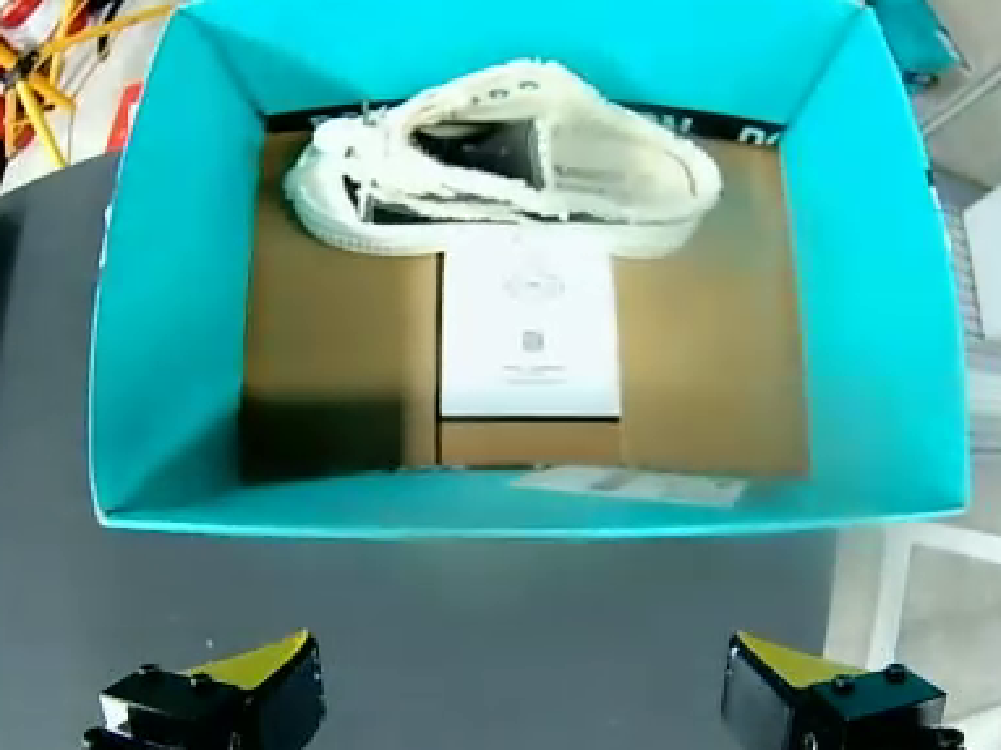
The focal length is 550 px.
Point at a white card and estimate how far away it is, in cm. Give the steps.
Pixel: (531, 320)
Edge pixels: (443, 326), (612, 326)
Span in pixels = 612 - 443 = 169 px
True span ≈ 10.9 cm
Depth = focal length · true span / span in pixels = 550 · 10.9 / 169 = 35.5 cm
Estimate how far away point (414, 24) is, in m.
0.241
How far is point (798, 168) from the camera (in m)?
0.319
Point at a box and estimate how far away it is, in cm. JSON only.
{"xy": [526, 3], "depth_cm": 22.8}
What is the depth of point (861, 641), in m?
1.063
